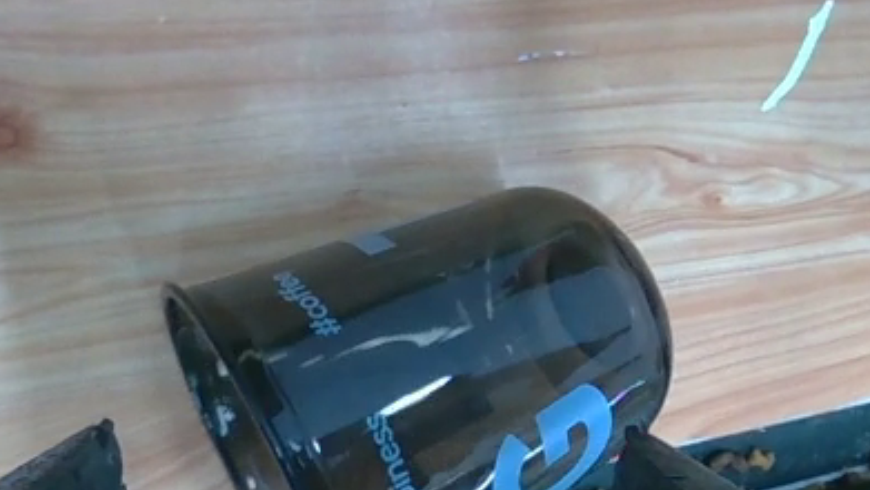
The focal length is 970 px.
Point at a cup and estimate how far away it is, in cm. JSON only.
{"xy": [426, 368], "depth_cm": 17.7}
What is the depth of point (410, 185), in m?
0.24
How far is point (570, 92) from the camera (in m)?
0.25
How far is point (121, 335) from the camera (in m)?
0.23
